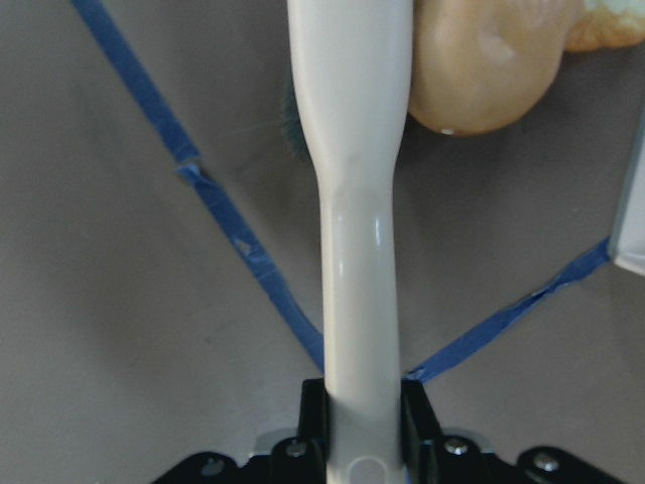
farthest of point (325, 225) and point (58, 371) = point (58, 371)
point (591, 93) z distance from camera = 199 mm
distance point (51, 122) to point (433, 183) = 159 mm
straight-line distance point (58, 371) to point (153, 448) = 52 mm
d(point (591, 93), point (325, 225)) = 138 mm
point (482, 400) camera distance = 209 mm
sensor-to-point (153, 448) distance = 204 mm
